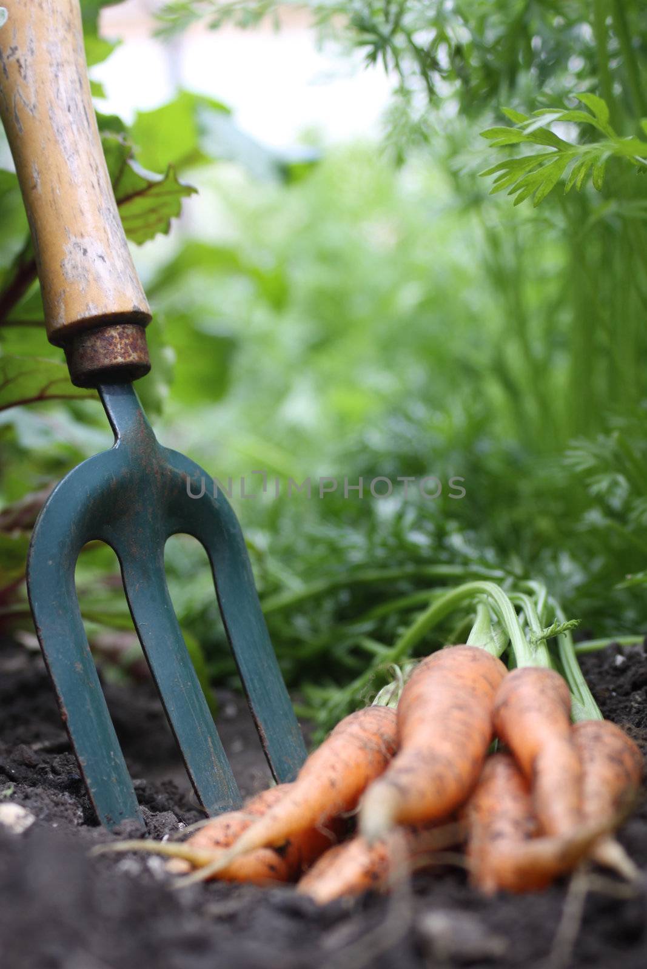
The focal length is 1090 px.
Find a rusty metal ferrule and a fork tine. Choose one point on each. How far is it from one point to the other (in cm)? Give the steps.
Rusty metal ferrule: pixel (108, 355), depth ≈ 34.5 cm
Fork tine: pixel (77, 656), depth ≈ 32.0 cm
Offset across the image ≈ 9.2 cm
Depth offset = 34.5 - 32.0 = 2.5 cm
Straight-line distance = √(offset across the image² + depth offset²) = √(9.2² + 2.5²) = 9.5 cm
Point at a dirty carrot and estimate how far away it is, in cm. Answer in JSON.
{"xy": [229, 834], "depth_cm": 29.8}
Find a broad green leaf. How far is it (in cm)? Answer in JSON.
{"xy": [142, 193], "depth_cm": 40.7}
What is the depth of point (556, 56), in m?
0.446
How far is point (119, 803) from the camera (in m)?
0.313
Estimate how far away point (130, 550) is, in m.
0.348
